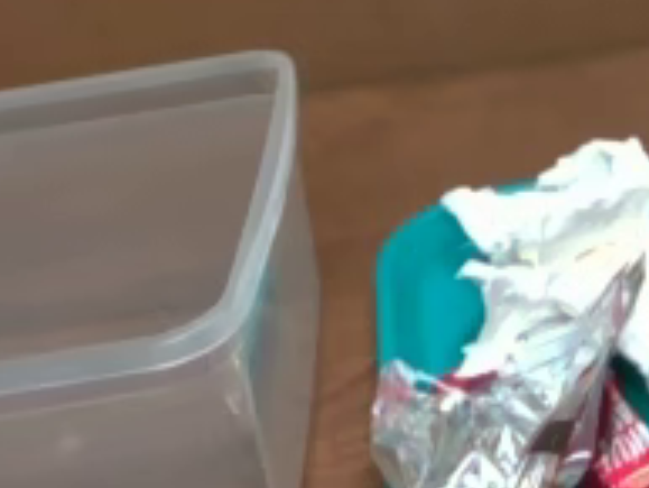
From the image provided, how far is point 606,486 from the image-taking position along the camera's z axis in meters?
0.296

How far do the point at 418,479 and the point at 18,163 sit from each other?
0.708ft

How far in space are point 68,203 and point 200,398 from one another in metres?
0.184

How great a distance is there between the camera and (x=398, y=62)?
2.040ft

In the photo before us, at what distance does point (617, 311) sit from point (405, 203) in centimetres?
19.5

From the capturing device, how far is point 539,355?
302 millimetres

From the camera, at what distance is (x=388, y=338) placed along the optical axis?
0.384 metres

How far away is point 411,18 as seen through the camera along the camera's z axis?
60.8 centimetres

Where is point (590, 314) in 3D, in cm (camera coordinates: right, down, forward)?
(7.7, 2.0, 30.9)

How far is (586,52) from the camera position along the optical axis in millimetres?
601

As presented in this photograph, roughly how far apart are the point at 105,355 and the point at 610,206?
0.182m

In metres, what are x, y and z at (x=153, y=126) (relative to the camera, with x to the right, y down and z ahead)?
(-0.062, -0.044, 0.415)

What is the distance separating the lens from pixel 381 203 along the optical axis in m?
0.505

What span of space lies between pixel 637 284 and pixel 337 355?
123 mm

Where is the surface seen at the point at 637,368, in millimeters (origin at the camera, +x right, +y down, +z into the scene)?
(97, 38, 328)

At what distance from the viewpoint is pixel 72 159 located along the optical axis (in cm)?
42.6

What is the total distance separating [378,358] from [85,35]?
0.328m

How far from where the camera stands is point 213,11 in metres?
0.624
